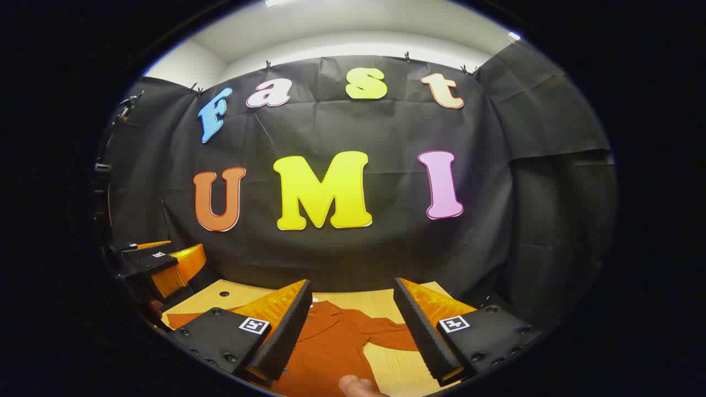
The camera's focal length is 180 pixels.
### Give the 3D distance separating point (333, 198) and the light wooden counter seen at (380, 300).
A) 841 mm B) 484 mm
B

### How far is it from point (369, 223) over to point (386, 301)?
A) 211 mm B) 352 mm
B

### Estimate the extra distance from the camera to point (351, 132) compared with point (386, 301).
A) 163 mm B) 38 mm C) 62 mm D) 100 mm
A

